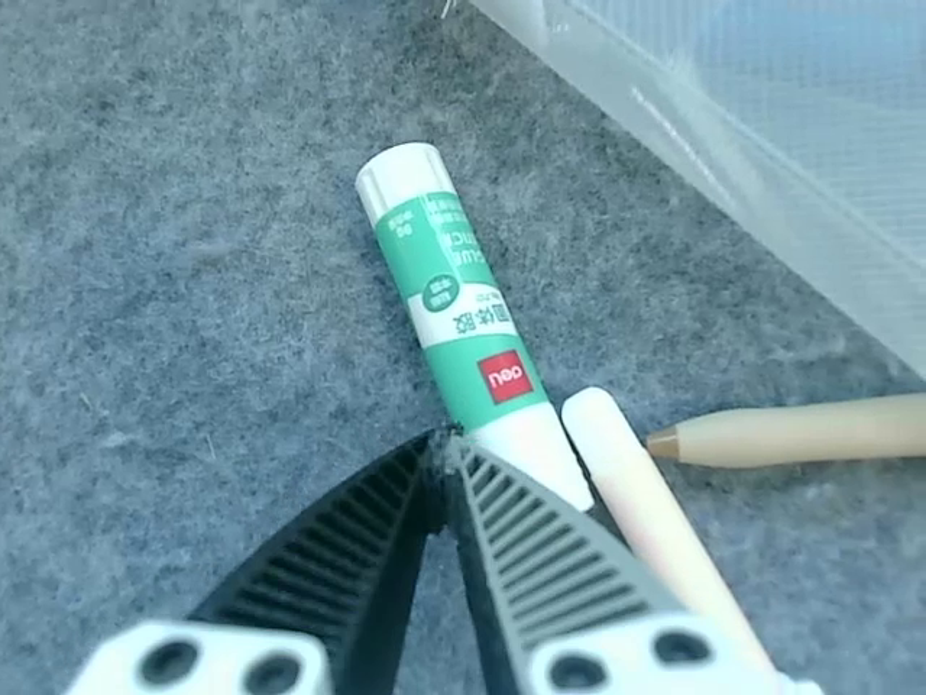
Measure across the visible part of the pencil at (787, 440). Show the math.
Actual size ~ 1.0 cm
Opposite edges: (785, 407), (789, 464)
Apparent size = sqrt((789 - 785)**2 + (464 - 407)**2) = 57 px
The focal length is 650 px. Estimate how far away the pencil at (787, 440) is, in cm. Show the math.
Depth = focal length * actual size / apparent size = 650 * 1.0 / 57 = 11.4 cm
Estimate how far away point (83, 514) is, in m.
0.157
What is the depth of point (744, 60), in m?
0.134
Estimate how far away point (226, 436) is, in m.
0.151
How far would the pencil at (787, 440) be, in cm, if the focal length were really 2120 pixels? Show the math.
Depth = focal length * actual size / apparent size = 2120 * 1.0 / 57 = 37.2 cm
